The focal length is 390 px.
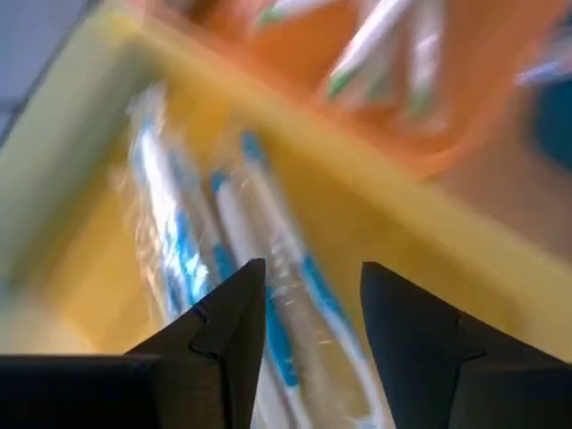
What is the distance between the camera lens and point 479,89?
18.3 centimetres

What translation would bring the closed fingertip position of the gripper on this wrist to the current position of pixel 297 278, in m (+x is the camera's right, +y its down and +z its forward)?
(-0.003, 0.011, 0.078)

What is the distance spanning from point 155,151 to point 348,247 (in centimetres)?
11.5

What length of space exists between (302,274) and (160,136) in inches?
4.38

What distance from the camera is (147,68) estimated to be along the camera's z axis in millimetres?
219

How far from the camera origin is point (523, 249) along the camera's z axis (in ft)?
0.37

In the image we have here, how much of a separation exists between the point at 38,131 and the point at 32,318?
11.3 cm

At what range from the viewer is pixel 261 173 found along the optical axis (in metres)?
0.20

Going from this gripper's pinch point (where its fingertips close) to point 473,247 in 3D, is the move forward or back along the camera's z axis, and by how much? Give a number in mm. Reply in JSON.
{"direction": "forward", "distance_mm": 35}

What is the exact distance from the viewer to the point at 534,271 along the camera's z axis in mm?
119

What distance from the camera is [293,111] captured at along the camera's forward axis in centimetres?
14.3

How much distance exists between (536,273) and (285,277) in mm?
106

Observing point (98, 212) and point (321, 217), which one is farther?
point (98, 212)

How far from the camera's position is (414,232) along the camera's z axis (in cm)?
18.1

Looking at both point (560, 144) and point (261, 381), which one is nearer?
point (560, 144)

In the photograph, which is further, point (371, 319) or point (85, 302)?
point (85, 302)

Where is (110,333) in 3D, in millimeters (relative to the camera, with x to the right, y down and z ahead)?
(-104, 70, 224)

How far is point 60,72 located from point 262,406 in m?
0.19

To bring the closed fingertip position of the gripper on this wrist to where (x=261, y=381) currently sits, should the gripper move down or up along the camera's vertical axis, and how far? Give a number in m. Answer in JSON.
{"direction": "down", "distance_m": 0.059}

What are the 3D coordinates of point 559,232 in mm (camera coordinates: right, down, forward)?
(118, 8, 167)

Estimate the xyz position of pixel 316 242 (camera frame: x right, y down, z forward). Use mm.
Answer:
(15, 14, 196)

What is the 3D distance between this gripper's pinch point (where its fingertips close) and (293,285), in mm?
80

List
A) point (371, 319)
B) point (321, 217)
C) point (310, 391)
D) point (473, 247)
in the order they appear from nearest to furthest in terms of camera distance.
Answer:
point (371, 319)
point (473, 247)
point (310, 391)
point (321, 217)

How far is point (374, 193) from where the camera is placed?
18.4 cm

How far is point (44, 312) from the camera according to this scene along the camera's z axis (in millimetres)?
233

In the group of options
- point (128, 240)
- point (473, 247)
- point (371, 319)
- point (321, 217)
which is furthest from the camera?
point (128, 240)

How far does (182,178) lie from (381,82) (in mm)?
115
